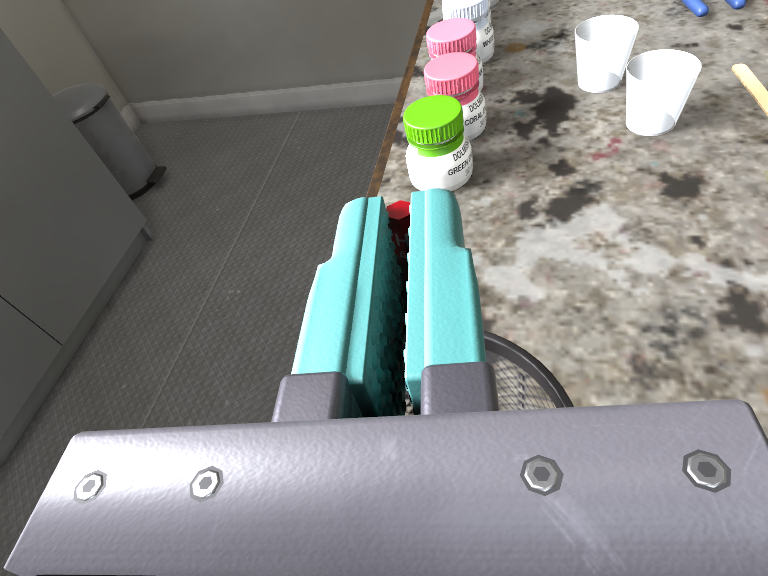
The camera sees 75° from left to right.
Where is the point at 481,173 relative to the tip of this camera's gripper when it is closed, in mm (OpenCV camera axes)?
(64, -73, 231)

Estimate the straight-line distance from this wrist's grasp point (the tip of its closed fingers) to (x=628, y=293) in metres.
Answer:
0.192

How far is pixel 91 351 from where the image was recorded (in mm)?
1471

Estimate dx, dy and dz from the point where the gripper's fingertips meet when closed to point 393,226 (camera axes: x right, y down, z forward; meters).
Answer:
(-0.004, -0.005, -0.011)

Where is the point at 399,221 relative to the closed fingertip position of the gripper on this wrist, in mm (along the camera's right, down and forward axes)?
(-3, -6, -14)

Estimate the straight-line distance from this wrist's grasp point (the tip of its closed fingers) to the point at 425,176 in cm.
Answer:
22.5

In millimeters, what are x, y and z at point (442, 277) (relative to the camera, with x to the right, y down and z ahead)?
(11, -2, 94)

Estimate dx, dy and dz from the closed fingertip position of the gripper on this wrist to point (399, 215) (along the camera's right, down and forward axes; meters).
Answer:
(-0.003, -0.008, -0.013)

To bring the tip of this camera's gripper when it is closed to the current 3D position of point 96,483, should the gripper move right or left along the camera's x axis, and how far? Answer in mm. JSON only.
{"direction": "left", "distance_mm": 47}

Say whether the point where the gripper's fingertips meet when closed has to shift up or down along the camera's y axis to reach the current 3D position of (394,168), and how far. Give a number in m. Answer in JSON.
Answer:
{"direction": "up", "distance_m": 0.082}

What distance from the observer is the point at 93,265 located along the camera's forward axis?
4.868 ft

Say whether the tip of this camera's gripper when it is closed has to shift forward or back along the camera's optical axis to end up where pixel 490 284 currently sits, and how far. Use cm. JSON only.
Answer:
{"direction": "forward", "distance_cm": 16.6}

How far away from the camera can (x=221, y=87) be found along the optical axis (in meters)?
2.110

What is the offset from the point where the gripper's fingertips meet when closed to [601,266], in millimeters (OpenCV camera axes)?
(119, -3, 158)

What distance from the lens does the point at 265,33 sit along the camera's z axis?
6.192ft

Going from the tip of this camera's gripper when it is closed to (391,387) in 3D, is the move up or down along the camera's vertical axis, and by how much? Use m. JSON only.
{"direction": "down", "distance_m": 0.030}

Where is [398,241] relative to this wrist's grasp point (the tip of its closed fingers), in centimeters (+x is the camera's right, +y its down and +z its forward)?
(-0.3, -0.2, -0.8)
